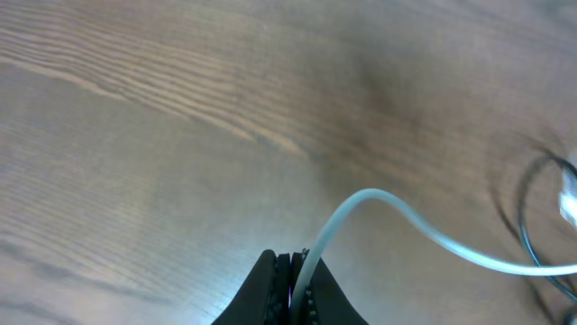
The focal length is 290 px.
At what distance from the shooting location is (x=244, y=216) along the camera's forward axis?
11.78 inches

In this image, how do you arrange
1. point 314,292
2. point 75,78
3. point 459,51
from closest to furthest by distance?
point 314,292
point 459,51
point 75,78

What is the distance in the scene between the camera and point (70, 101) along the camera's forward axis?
13.46 inches

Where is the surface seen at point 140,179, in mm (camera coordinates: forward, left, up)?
(315, 164, -17)

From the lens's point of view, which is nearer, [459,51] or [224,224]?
[224,224]

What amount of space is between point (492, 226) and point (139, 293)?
354mm

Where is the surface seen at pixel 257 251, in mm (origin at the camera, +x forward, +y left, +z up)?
(291, 34, -88)

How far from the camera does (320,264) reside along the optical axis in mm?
81

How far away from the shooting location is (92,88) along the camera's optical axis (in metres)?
0.344

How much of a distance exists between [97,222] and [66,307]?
0.086m

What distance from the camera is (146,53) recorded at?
0.350m

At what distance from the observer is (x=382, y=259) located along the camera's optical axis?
0.282 metres

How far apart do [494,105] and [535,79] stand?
5.4cm

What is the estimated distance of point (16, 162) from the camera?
0.329 meters

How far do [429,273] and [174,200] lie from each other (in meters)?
0.264

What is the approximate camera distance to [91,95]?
1.122ft

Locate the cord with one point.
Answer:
(403, 207)

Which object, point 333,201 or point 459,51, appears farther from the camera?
point 459,51
